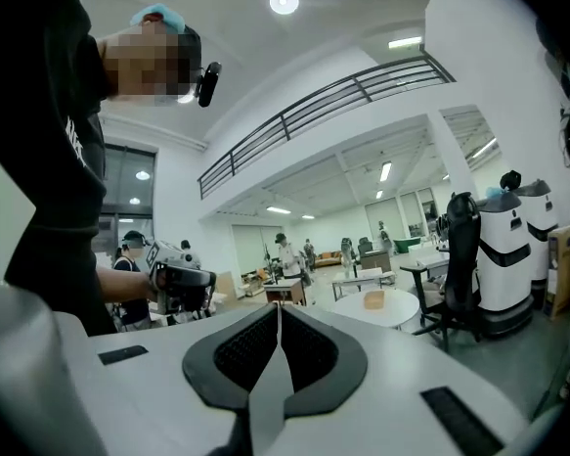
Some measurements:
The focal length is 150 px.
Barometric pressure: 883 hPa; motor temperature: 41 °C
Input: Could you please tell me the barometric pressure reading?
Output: The barometric pressure reading is 883 hPa.
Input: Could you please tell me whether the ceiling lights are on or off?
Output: The ceiling lights are on.
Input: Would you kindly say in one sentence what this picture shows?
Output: It shows a fisheye view from a gripper in a large, white-walled workspace with people, tables, a black chair and tall white machines.
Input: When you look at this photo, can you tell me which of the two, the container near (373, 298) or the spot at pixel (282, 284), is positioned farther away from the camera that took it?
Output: the spot at pixel (282, 284)
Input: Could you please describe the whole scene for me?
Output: This is a wide-angle view of a bright indoor workspace with white walls, tables, chairs and an upper level with a dark railing. A person in dark clothing stands close by on the left, and other people are further back in the room. Tall white and black machines stand on the right, and the gripper is at the bottom of the view.
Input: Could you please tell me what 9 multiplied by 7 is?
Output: 9 multiplied by 7 is 63.
